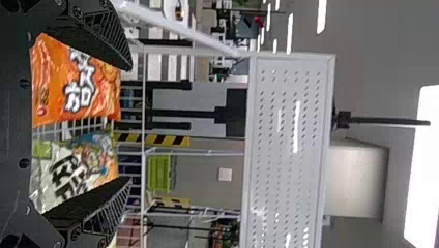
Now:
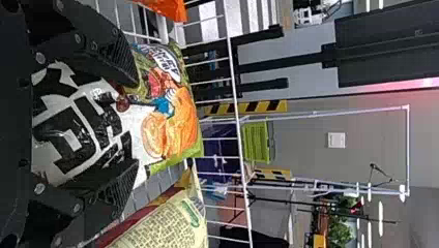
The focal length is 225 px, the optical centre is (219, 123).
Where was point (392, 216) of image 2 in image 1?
hidden
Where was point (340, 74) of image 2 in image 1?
[227, 128]
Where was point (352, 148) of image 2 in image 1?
[236, 181]
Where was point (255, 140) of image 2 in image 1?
[158, 170]
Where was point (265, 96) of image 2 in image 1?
[172, 133]
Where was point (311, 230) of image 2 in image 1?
out of view
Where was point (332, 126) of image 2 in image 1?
[223, 163]
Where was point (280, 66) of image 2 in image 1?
[184, 116]
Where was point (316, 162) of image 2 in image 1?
[208, 192]
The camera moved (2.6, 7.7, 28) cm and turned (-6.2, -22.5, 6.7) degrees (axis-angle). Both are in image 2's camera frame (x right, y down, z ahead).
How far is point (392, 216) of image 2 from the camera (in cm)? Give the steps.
Same point in image 1: hidden, so can't triangulate
Depth by eye: about 559.5 cm
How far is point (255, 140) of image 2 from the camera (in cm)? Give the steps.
Same point in image 1: (158, 170)
Lens distortion: small
With the camera's turn undone = (158, 170) rotated by (6.2, 22.5, -6.7) degrees = (252, 145)
Parallax in y = 145 - 140 = 5 px, too small to triangulate
Depth by eye: about 171.3 cm
